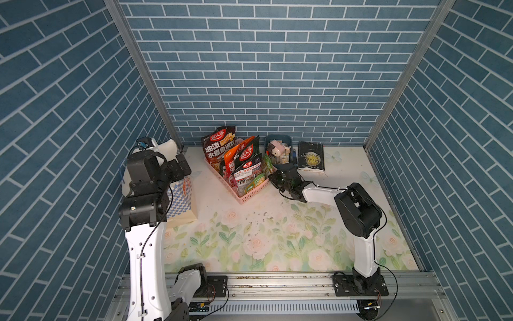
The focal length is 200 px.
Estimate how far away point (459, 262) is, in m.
0.678
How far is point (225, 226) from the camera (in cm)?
90.8
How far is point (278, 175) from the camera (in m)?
0.895
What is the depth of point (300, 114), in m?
1.090
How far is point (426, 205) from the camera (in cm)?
81.7
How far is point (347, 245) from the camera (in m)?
0.857
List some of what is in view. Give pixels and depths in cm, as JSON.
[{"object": "aluminium base rail", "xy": [396, 293], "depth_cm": 69.4}, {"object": "green small condiment packet", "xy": [257, 180], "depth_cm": 93.2}, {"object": "black moon book", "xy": [310, 155], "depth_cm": 116.8}, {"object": "pink tape roll", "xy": [279, 149], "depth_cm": 111.3}]
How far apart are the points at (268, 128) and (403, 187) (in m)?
0.765
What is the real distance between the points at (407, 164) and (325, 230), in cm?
50.0
